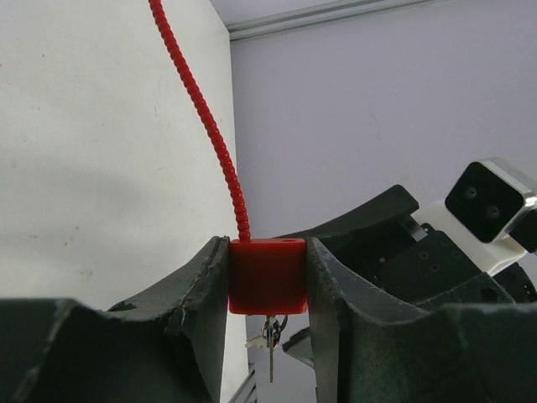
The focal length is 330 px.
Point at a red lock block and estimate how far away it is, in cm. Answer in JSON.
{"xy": [267, 268], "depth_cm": 13.9}
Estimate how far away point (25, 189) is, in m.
0.222
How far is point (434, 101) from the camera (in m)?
0.640
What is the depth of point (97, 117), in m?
0.296
